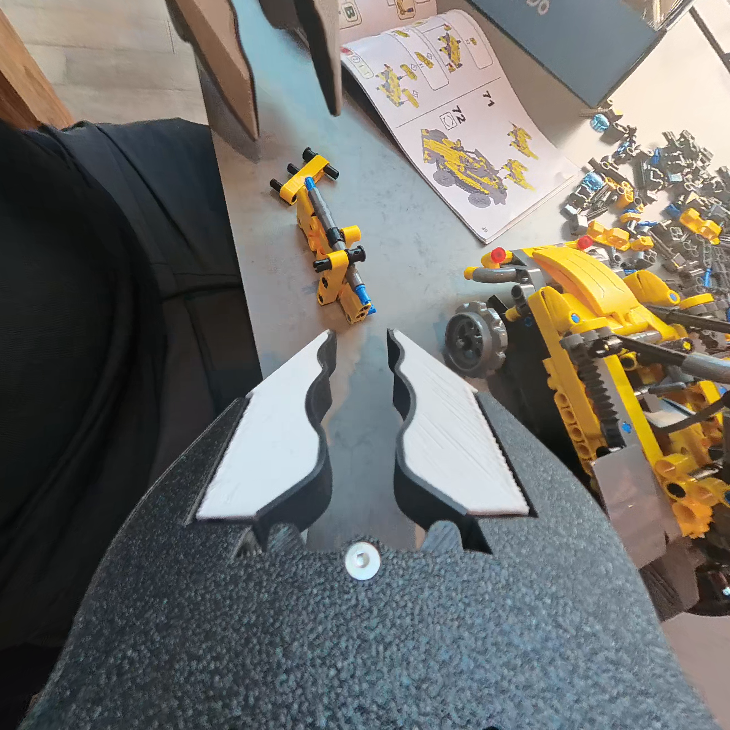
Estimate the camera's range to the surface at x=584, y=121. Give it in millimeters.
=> 271 mm
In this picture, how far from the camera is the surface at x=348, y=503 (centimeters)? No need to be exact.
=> 14 cm
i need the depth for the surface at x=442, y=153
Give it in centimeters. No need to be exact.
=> 22 cm
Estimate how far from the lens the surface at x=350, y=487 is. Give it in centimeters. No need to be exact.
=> 15 cm
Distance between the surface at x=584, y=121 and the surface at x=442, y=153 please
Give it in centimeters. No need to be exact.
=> 16 cm
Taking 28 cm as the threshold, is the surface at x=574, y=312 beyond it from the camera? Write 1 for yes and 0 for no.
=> 0
